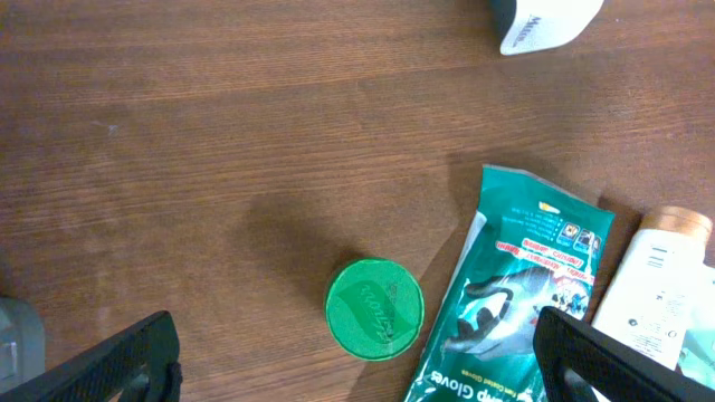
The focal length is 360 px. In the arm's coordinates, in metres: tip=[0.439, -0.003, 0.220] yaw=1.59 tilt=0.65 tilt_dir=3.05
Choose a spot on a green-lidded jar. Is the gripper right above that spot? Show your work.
Green-lidded jar: pixel (373, 297)
Spot straight below the gripper: (337, 294)
Gap right in the image ≈ 0.024 m
Gap up in the image ≈ -0.001 m
Image right, in the arm's axes = (cos(yaw), sin(yaw)) = (cos(1.59), sin(1.59)) = (-0.019, 1.000)
Image up, in the arm's axes = (-sin(yaw), cos(yaw)) = (-1.000, -0.019)
Move = gap right × image right + gap up × image up = 0.024 × (-0.019, 1.000) + (-0.001) × (-1.000, -0.019) = (0.001, 0.024) m
New position = tip + move = (0.439, -0.003) + (0.001, 0.024) = (0.440, 0.021) m
Length of the move = √(0.001² + 0.024²) = 0.024 m
Lined up (within 0.02 m)? 0.024 ≥ 0.02, so no
